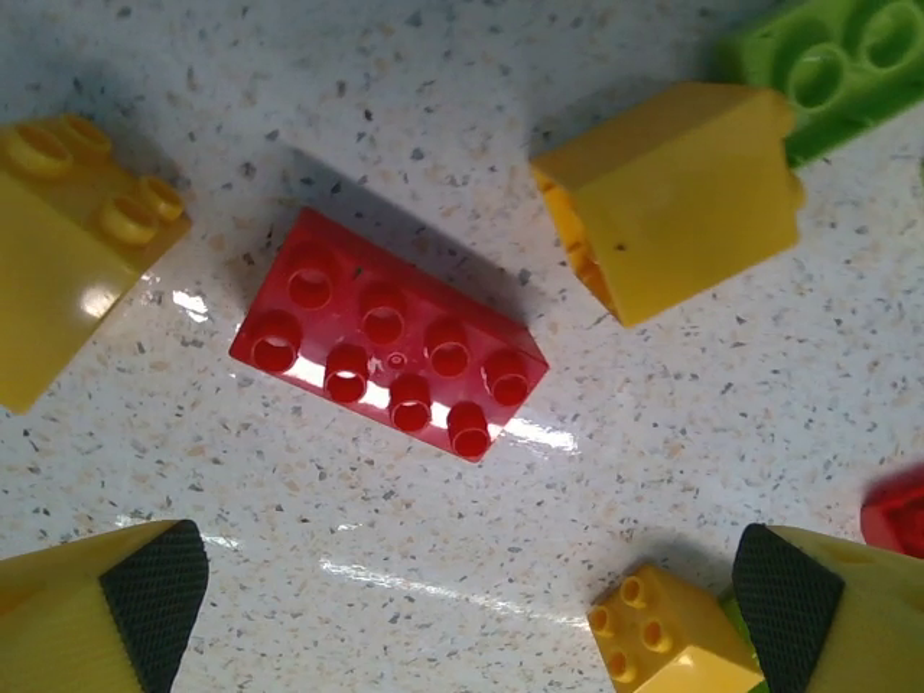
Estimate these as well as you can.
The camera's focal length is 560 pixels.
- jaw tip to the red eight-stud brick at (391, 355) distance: 1.8 inches
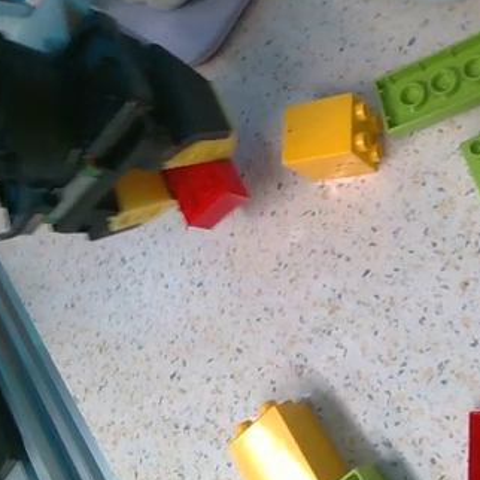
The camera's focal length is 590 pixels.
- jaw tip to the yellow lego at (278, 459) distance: 7.1 inches
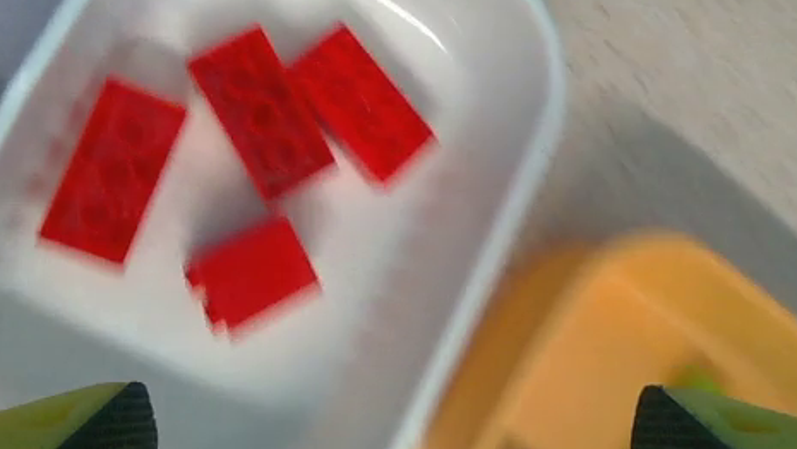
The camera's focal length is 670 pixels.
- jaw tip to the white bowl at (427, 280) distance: 6.9 inches
